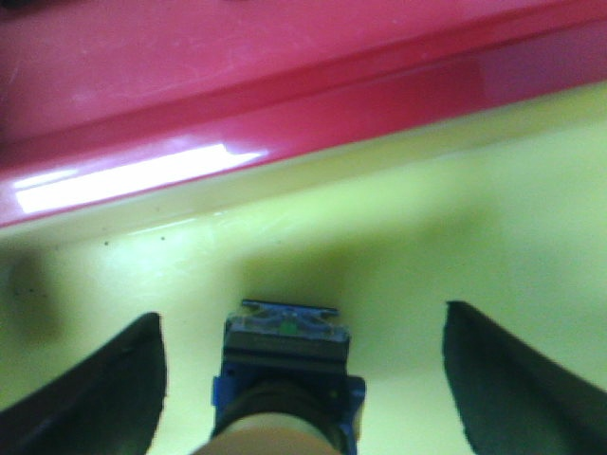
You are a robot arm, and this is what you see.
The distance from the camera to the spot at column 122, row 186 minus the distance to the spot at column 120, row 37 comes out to -2.2 centimeters.
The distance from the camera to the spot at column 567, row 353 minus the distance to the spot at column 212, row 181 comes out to 3.6 centimeters.
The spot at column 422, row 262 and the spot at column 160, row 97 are 9.9 centimeters apart.
